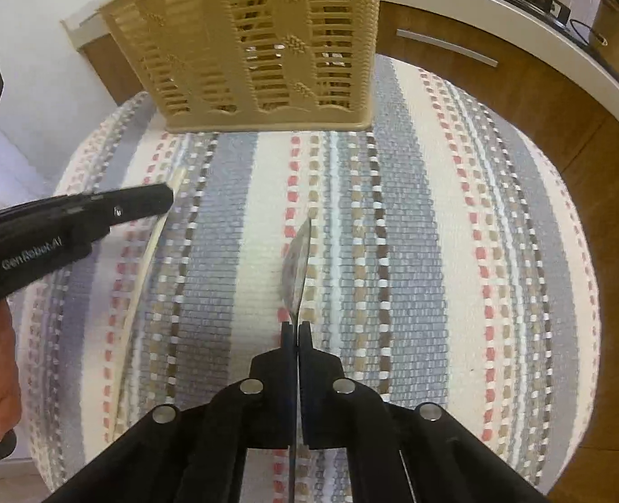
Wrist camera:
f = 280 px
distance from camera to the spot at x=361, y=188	7.1in
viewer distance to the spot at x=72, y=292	6.6in
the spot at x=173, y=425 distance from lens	2.2in
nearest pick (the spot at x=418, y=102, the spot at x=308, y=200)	the spot at x=308, y=200
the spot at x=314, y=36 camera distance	5.1in
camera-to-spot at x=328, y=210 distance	7.0in
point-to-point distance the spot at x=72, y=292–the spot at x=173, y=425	7.7in
